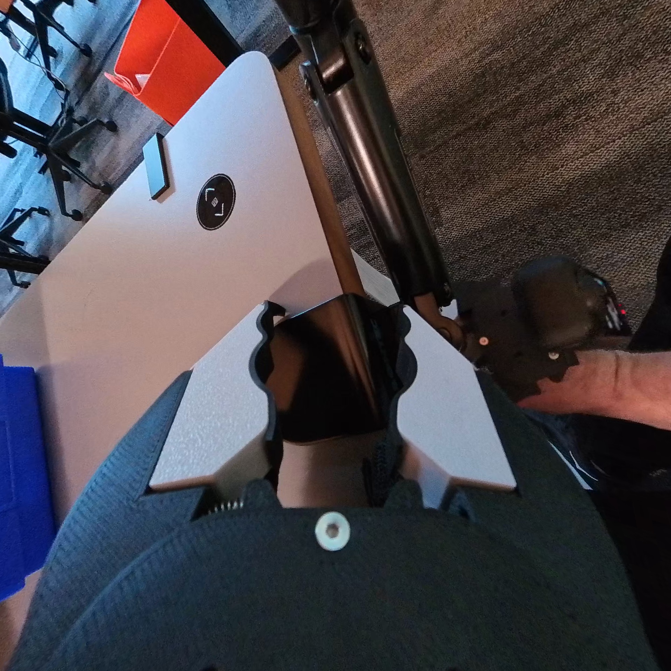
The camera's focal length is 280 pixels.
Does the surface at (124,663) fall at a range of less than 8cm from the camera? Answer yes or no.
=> Yes
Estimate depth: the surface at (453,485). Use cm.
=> The surface at (453,485) sits about 6.1cm away.
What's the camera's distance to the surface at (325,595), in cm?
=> Its depth is about 4.2cm.
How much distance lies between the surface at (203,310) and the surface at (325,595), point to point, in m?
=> It comes to 0.168m.
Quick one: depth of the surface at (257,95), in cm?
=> Estimated at 16.2cm.
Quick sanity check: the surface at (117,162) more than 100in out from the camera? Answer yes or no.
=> No
